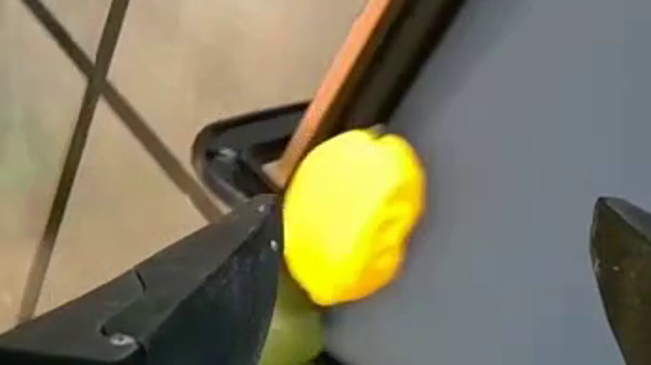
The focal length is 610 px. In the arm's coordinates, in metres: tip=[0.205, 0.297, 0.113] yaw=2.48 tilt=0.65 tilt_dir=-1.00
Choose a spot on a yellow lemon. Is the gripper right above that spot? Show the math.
Yellow lemon: pixel (350, 215)
Where the gripper would land: (618, 134)
Error right in the picture ≈ -0.077 m
Error up in the picture ≈ -0.030 m
Picture right, in the arm's axes = (cos(yaw), sin(yaw)) = (cos(2.48), sin(2.48)) = (-0.789, 0.614)
Picture up, in the arm's axes = (-sin(yaw), cos(yaw)) = (-0.614, -0.789)
Move = error right × picture right + error up × picture up = -0.077 × (-0.789, 0.614) + (-0.030) × (-0.614, -0.789) = (0.079, -0.024) m
New position = tip + move = (0.205, 0.297) + (0.079, -0.024) = (0.284, 0.273) m
Length of the move = √(0.079² + (-0.024)²) = 0.083 m
Lined up (within 0.02 m)? 0.083 ≥ 0.02, so no
